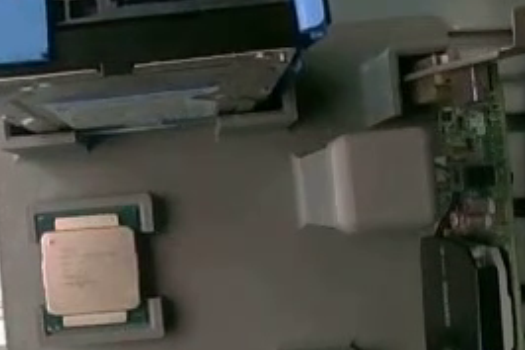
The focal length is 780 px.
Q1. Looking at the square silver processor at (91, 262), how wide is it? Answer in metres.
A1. 0.04 m

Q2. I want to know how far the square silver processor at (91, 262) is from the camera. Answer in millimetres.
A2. Roughly 350 mm from the viewpoint.

